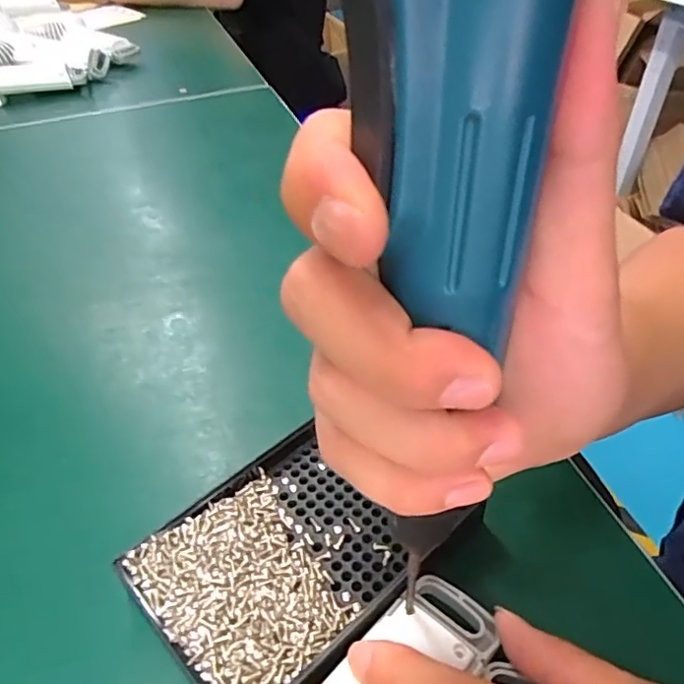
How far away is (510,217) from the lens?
0.114 m

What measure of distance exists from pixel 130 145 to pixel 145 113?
7.4 centimetres

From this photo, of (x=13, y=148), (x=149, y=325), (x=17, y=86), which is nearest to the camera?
(x=149, y=325)

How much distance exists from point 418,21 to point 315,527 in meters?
0.200

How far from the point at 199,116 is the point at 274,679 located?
599 millimetres

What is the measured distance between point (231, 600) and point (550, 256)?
0.558 ft

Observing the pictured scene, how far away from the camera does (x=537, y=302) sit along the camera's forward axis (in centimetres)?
13.1

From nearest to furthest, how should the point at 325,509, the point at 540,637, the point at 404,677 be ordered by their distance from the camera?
the point at 404,677 → the point at 540,637 → the point at 325,509

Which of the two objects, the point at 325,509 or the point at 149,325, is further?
the point at 149,325

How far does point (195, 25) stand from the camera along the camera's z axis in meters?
0.943

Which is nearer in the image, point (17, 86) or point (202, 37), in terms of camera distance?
point (17, 86)

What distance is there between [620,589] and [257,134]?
57.0 centimetres

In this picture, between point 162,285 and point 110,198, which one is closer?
point 162,285

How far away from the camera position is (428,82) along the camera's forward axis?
10.0 centimetres

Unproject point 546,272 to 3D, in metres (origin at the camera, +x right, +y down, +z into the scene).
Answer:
(0.046, -0.015, 0.129)

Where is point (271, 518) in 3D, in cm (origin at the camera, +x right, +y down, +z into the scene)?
(-3.2, 7.9, 24.4)

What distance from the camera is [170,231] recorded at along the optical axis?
1.499 feet

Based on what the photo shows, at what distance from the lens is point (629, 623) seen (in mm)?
220

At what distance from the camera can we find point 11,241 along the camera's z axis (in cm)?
46.0

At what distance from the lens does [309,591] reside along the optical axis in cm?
21.6

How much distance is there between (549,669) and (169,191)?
1.498ft

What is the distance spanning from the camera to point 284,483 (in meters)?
0.260

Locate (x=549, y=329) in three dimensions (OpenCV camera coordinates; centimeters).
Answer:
(4.9, -0.3, 13.3)
